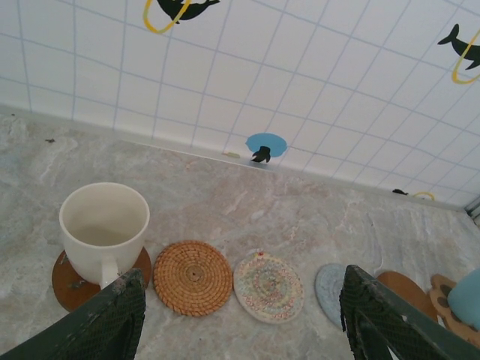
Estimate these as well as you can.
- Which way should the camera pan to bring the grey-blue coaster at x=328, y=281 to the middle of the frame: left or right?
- Right.
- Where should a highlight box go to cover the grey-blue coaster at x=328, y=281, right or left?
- Right.
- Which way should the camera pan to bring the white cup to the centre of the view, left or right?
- Left.
